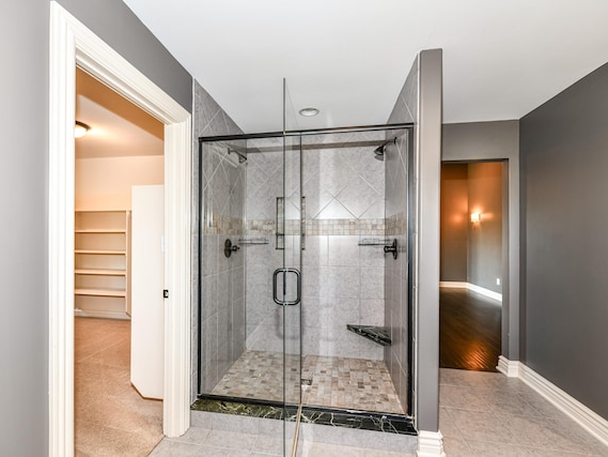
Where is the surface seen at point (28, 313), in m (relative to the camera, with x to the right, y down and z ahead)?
(-0.92, 0.28, 0.98)

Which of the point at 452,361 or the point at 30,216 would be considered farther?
the point at 452,361

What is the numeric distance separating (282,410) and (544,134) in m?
3.02

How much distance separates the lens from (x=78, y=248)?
5.04 meters

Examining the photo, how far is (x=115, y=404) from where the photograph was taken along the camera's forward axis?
2385 mm

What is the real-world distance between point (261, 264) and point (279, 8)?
133 centimetres

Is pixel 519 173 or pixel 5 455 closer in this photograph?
pixel 5 455

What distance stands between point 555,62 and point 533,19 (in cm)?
65

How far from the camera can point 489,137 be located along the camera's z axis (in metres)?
3.14

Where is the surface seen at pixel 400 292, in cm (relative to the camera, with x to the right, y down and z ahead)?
(73, 49, 239)

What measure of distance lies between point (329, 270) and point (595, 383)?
84.2 inches

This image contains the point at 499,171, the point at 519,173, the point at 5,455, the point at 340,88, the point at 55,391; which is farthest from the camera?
the point at 499,171

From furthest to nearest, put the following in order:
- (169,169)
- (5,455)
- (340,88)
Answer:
(340,88) → (169,169) → (5,455)

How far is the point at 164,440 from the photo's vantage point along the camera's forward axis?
196cm

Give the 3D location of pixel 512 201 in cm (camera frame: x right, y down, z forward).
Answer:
(203, -26, 310)

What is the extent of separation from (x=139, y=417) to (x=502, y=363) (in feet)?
10.9

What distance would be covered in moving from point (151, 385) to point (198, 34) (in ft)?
8.51

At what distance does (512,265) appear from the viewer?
121 inches

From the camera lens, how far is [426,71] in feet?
6.28

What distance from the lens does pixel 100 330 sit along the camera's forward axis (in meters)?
4.29

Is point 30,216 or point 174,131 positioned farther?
point 174,131

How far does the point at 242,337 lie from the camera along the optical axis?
72.2 inches

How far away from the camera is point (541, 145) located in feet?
9.13
